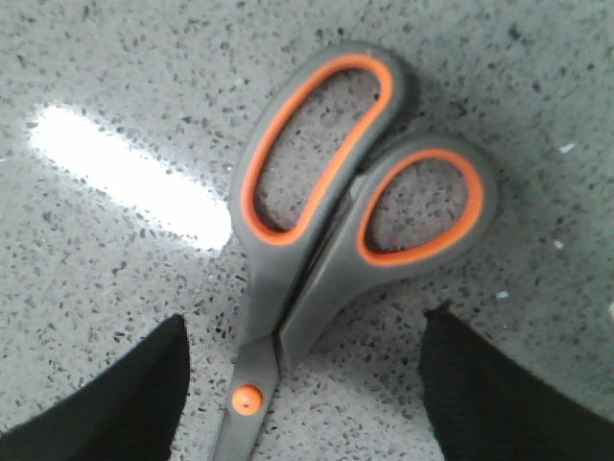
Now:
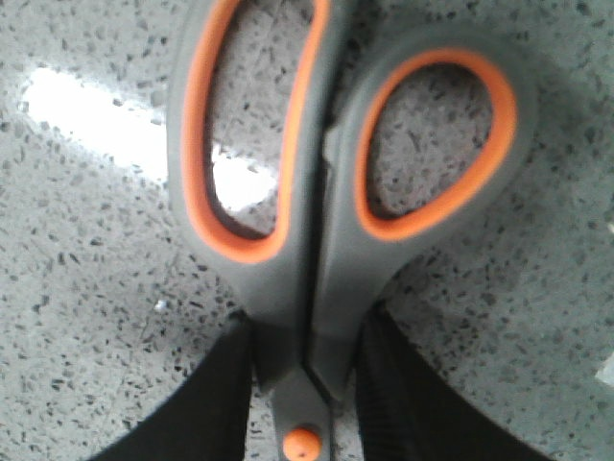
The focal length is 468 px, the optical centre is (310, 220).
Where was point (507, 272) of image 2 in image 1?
[479, 273]
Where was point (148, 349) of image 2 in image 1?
[197, 312]
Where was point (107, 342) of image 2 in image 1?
[166, 303]
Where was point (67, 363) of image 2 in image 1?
[130, 319]
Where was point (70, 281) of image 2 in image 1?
[146, 251]
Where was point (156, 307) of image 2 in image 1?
[209, 278]
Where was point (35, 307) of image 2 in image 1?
[114, 270]
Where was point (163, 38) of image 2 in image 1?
[247, 80]
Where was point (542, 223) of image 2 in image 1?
[506, 237]
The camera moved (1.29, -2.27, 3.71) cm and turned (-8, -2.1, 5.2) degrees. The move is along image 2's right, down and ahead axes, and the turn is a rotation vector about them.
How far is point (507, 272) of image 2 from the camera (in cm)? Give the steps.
In image 1: (479, 273)
Lens distortion: small
With the camera's turn undone = (479, 273) rotated by (8, 2.1, -5.2) degrees = (499, 191)
Shift in y = 191 − 272 = -81 px
Pixels from centre = 191 − 220 = -29 px
Depth = (focal length × move down − pixels from centre × move ahead) / shift = (468 × (-2.27) − (-29) × 3.71) / (-81) = (-1062.36 − (-107.59)) / (-81) = -954.77 / (-81) = 11.8 cm
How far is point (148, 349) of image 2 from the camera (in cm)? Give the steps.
In image 1: (197, 312)
Lens distortion: small
With the camera's turn undone = (197, 312) rotated by (8, 2.1, -5.2) degrees = (223, 254)
Shift in y = 254 − 349 = -95 px
Pixels from centre = 254 − 220 = 34 px
Depth = (focal length × move down − pixels from centre × move ahead) / shift = (468 × (-2.27) − 34 × 3.71) / (-95) = (-1062.36 − 126.14) / (-95) = -1188.5 / (-95) = 12.5 cm
